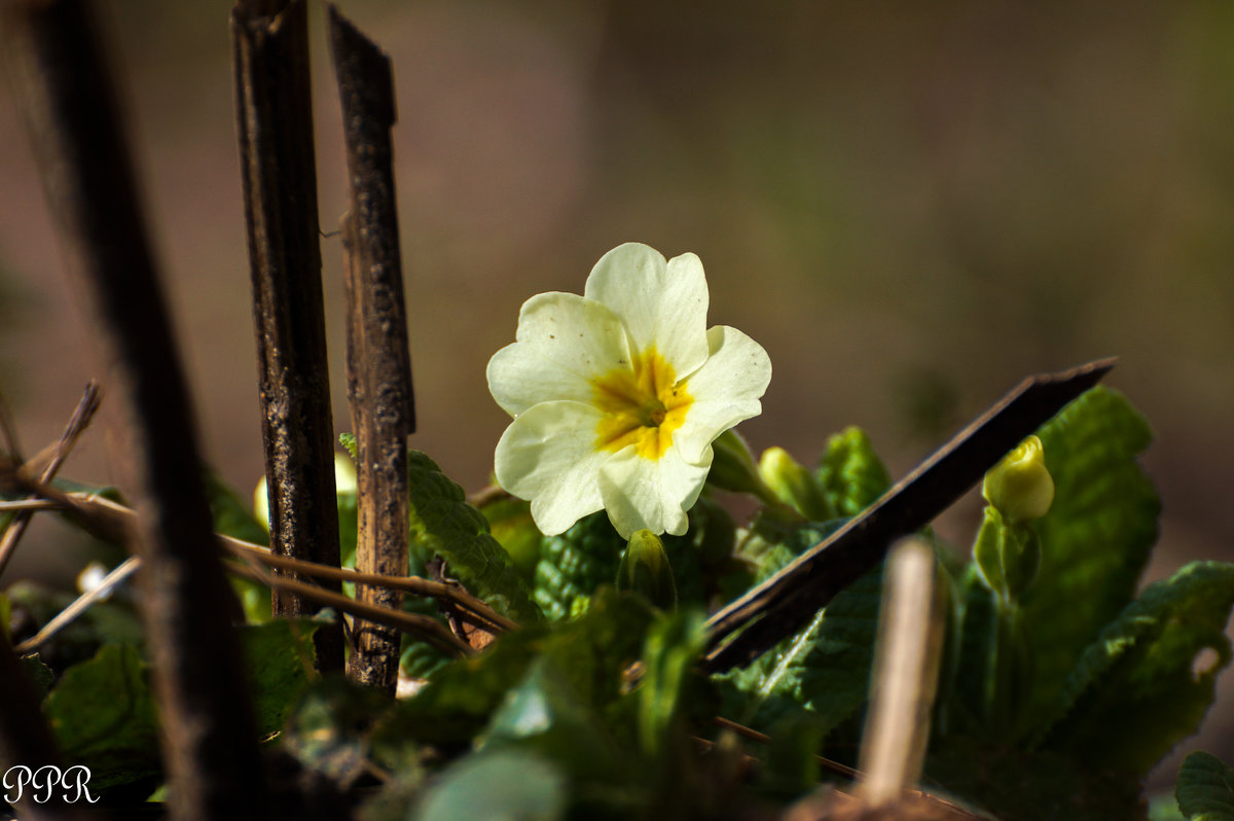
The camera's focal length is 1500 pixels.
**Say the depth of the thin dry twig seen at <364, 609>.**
About 5.1 in.

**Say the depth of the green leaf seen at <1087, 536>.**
About 7.6 in.

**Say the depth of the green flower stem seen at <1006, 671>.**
About 7.0 in.

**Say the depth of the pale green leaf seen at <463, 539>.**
About 6.0 in.

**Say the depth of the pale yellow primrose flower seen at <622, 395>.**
About 6.8 in.

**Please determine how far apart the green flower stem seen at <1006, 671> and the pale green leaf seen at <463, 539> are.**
About 2.7 in.

